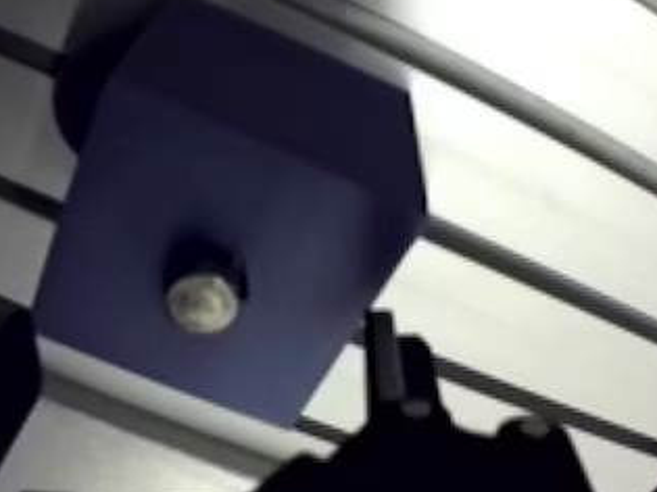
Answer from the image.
width of the dark blue block in scene: 7.4 centimetres
depth at the dark blue block: 16.6 centimetres
